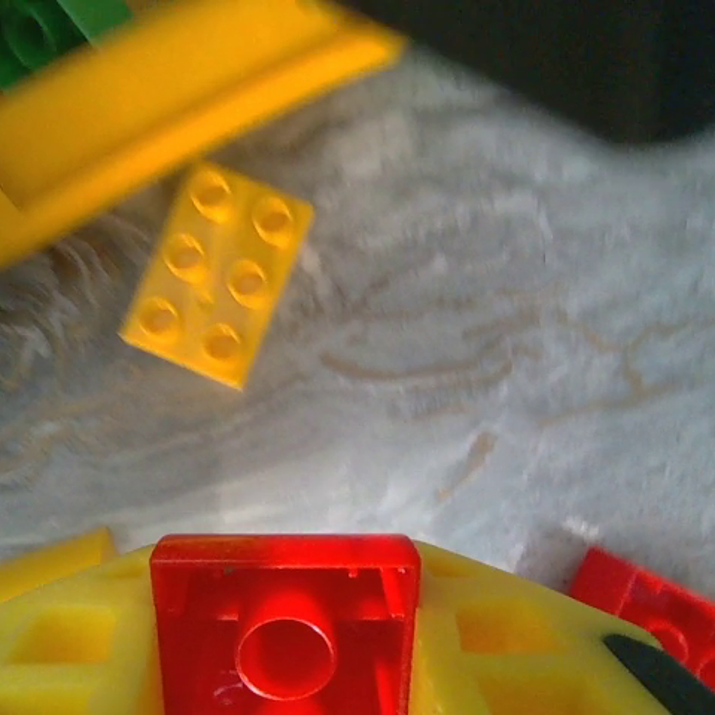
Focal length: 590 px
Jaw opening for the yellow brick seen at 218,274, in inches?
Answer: 1.2 in
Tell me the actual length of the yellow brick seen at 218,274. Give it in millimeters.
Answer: 48 mm
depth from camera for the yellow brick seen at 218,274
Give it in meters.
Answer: 0.142 m
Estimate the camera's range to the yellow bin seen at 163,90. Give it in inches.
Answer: 4.7 in
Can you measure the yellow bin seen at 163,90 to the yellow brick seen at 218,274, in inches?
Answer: 1.7 in
